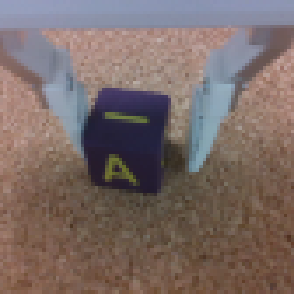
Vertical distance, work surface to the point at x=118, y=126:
1.4 in.
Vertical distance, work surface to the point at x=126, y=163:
1.0 in.
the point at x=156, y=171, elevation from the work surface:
0.8 in.
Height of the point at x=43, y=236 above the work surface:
0.0 in.
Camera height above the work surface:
6.2 in.
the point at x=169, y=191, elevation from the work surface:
0.0 in.
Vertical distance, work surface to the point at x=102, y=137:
1.4 in.
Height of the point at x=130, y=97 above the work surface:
1.4 in.
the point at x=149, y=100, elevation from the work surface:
1.4 in.
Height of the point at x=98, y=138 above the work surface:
1.4 in.
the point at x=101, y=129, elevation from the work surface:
1.4 in.
